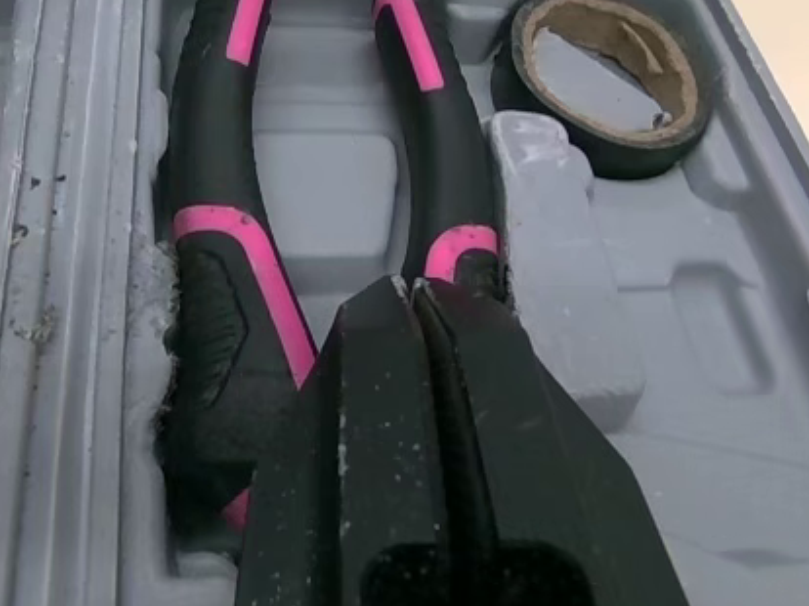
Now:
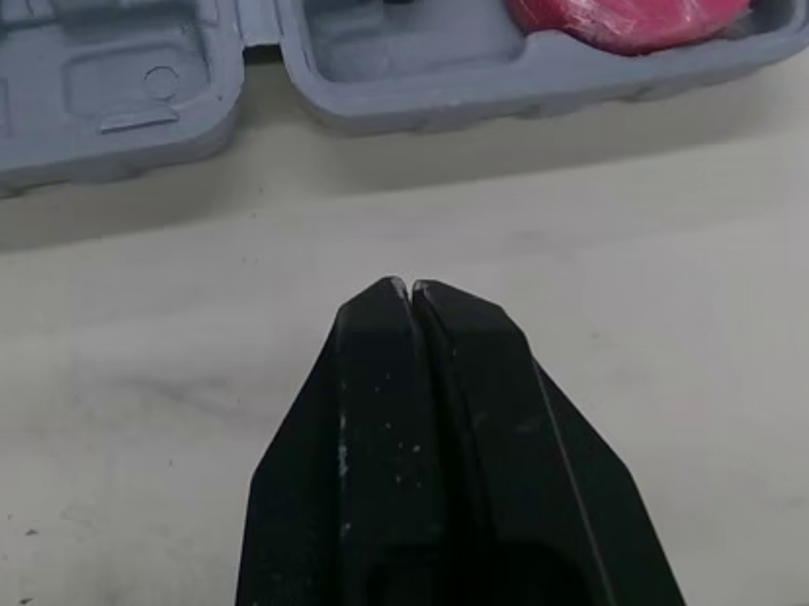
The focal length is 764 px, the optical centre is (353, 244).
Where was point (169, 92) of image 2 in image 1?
out of view
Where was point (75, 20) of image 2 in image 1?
out of view
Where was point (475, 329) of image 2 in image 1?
on the gripper
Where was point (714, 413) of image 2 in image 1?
out of view
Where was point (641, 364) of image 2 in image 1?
out of view
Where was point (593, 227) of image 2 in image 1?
out of view
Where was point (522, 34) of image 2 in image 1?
out of view
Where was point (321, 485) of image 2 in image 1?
on the gripper
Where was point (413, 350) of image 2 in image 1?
on the gripper
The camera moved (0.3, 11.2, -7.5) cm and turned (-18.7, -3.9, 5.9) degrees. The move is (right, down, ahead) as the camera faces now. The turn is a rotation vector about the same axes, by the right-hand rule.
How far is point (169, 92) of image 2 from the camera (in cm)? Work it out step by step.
Same point in image 1: out of view, so can't triangulate
Estimated depth ≈ 16.2 cm
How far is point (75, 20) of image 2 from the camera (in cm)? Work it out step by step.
Same point in image 1: out of view, so can't triangulate
Estimated depth ≈ 16.4 cm
